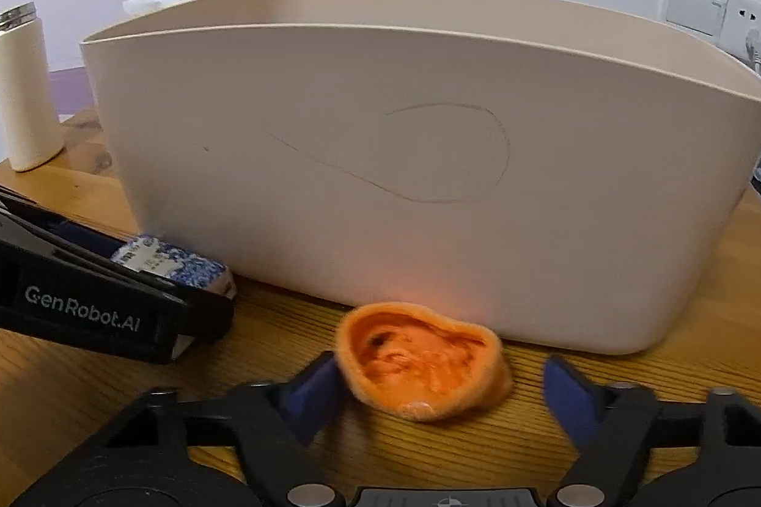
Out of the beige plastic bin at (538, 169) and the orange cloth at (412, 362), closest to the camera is the beige plastic bin.
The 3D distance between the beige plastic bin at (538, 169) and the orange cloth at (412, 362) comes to 3 in.
